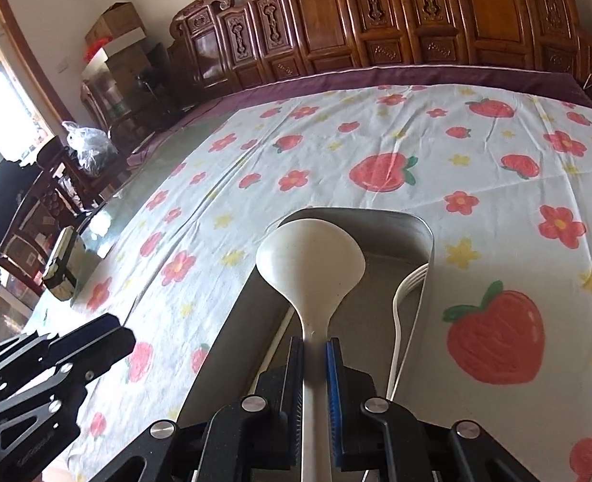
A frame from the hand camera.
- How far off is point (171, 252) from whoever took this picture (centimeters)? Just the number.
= 38.0
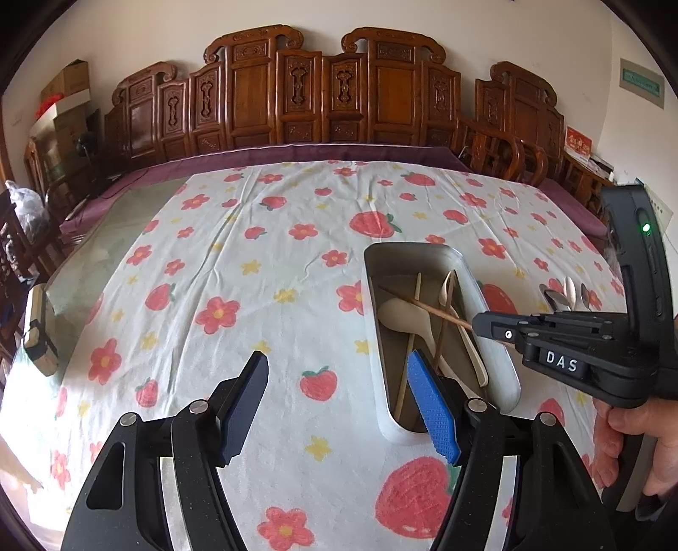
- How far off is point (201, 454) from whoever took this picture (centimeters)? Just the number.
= 5.4
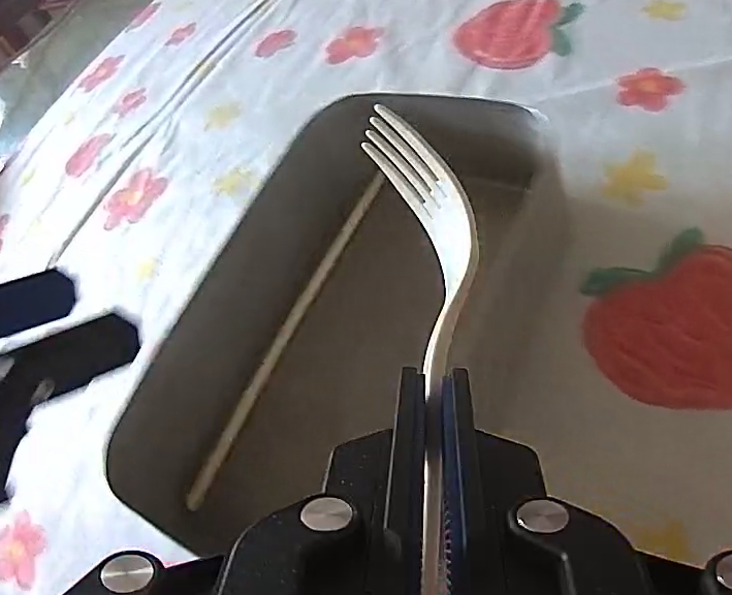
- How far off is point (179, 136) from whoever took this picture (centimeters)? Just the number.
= 43.6
